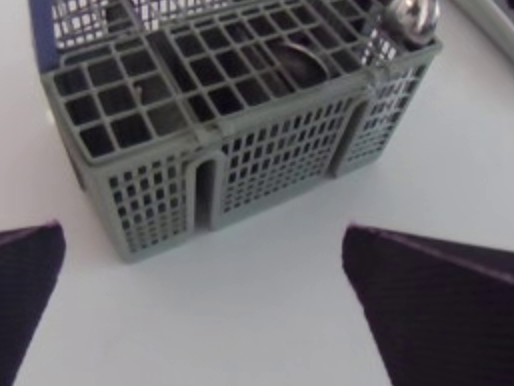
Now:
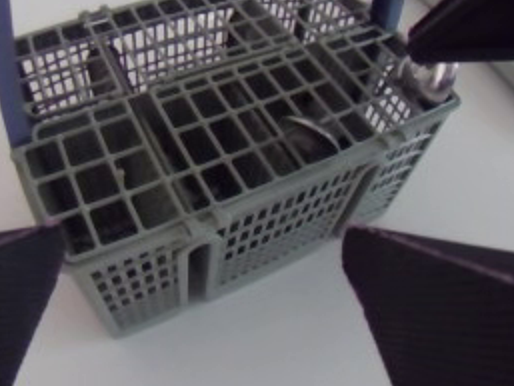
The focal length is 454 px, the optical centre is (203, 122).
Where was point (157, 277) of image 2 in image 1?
[166, 192]
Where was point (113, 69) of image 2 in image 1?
[130, 11]
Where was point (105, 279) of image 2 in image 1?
[120, 187]
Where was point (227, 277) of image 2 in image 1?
[230, 203]
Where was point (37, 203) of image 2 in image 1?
[63, 117]
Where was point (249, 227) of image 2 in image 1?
[250, 147]
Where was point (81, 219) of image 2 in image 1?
[102, 128]
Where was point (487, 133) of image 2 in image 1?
[479, 95]
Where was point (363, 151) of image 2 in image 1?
[351, 81]
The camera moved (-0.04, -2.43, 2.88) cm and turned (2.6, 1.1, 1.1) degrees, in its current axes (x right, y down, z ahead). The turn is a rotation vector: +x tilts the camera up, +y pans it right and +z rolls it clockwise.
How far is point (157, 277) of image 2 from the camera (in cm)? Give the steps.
Match in image 1: (166, 192)
Lens distortion: too large to triangulate
Depth ≈ 19.3 cm
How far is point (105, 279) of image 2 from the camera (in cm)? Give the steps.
Match in image 1: (120, 187)
Lens distortion: too large to triangulate
Depth ≈ 17.4 cm
